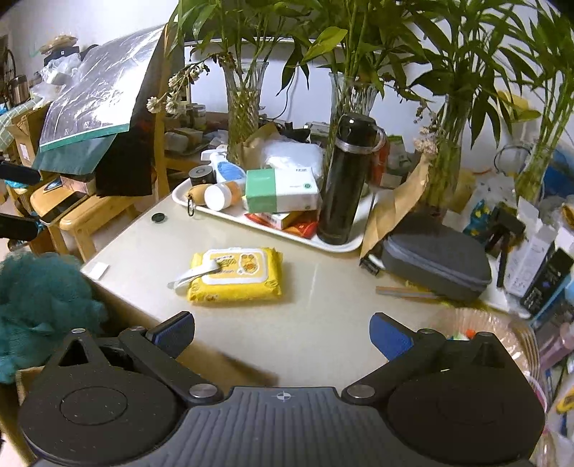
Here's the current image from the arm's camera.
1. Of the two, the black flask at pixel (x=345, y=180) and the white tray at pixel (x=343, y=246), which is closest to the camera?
The black flask.
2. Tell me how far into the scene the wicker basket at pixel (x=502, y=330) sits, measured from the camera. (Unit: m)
0.331 m.
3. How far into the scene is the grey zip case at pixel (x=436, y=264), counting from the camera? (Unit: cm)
37.8 cm.
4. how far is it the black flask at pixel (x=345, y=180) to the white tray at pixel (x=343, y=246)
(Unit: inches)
5.2 in.
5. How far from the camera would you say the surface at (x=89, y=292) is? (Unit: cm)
17.6 cm.
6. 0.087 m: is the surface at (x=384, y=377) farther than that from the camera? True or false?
False.
